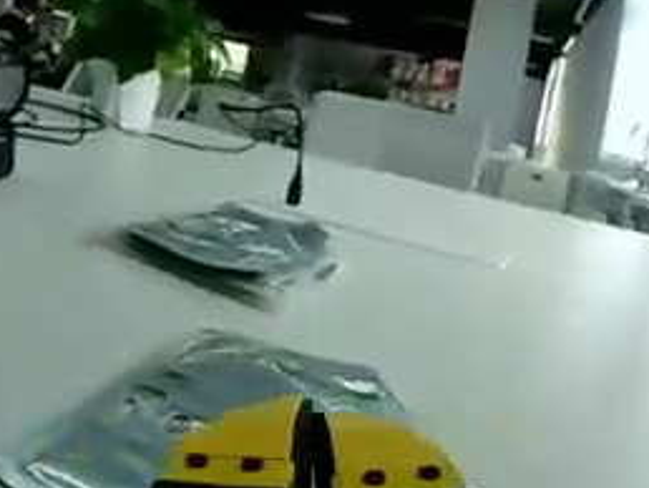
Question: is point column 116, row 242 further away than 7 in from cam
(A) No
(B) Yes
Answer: B

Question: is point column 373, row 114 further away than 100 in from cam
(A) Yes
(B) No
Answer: B

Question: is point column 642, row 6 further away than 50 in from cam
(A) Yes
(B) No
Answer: A

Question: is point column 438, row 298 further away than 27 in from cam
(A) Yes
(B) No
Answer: B

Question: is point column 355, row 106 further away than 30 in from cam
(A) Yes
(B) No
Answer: A

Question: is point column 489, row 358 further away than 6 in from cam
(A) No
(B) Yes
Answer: B

